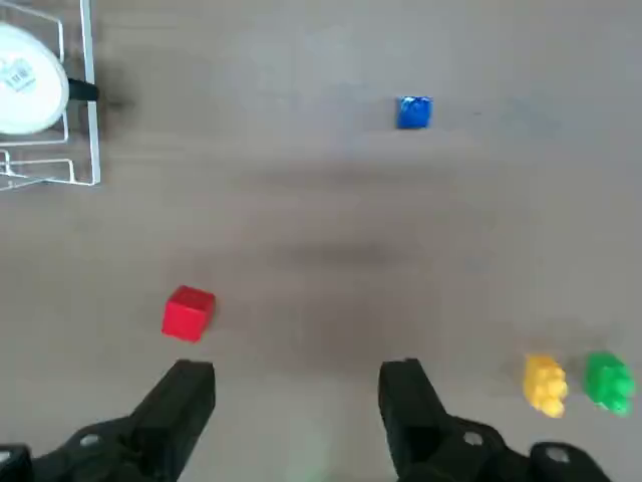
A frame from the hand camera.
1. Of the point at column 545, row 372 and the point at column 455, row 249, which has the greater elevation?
The point at column 545, row 372 is higher.
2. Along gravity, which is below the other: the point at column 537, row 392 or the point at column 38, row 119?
It's the point at column 537, row 392.
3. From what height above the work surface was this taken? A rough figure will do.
It's 0.48 meters up.
